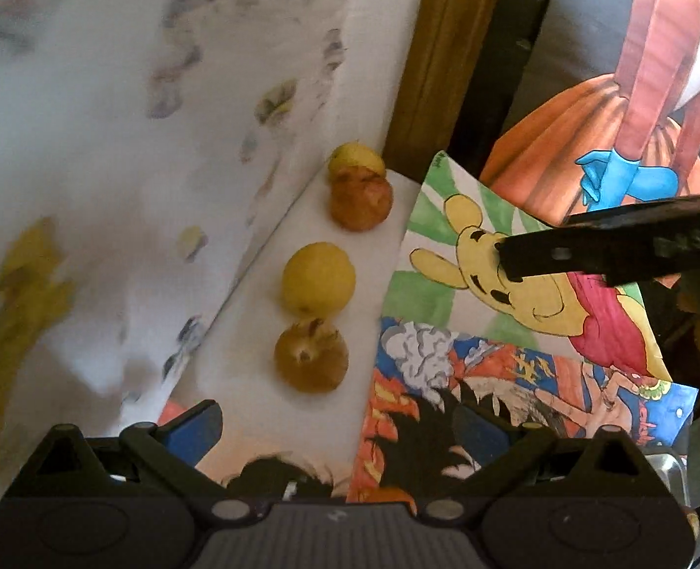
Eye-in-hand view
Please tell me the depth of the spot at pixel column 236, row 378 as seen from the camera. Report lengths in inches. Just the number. 9.2
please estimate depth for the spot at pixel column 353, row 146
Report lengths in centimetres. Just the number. 38.8
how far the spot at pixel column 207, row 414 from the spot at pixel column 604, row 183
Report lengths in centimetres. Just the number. 74.3
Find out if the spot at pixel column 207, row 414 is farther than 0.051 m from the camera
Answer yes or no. yes
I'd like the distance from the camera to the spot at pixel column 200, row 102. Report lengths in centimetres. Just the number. 12.4
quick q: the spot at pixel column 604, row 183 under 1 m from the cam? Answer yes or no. yes
